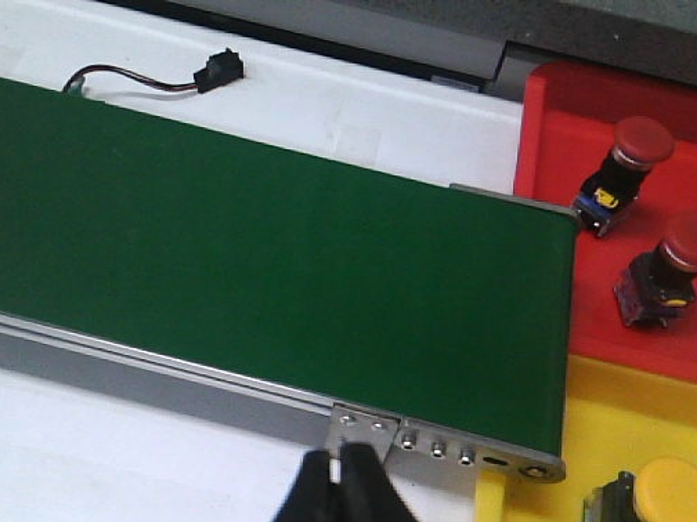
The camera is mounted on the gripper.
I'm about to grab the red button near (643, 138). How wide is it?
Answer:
0.04 m
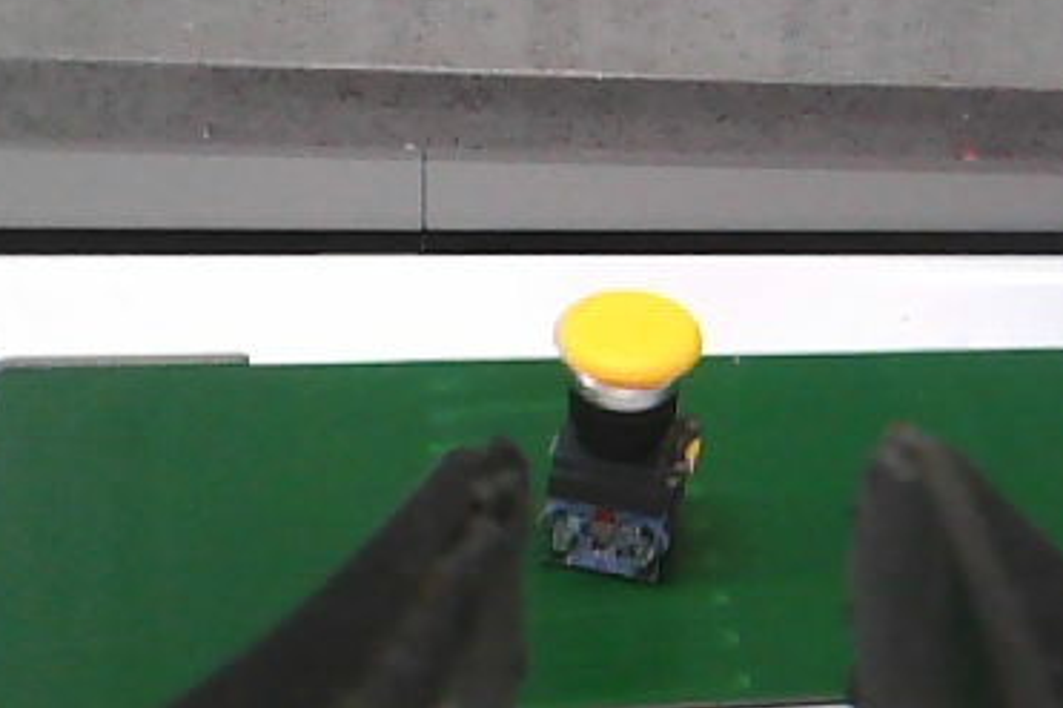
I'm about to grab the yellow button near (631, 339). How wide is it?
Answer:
0.04 m
